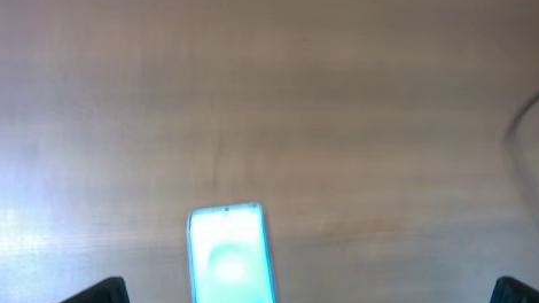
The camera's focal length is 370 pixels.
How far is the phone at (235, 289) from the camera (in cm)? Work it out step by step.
Real span ~ 7.2 cm
Edges: (193, 294), (273, 285)
Span in pixels = sqrt((273 - 193)**2 + (294 - 285)**2) = 81 px
Distance from the camera = focal length * real span / span in pixels = 370 * 7.2 / 81 = 32.9 cm
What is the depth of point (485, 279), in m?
0.403
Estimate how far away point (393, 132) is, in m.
0.437
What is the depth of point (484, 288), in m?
0.400
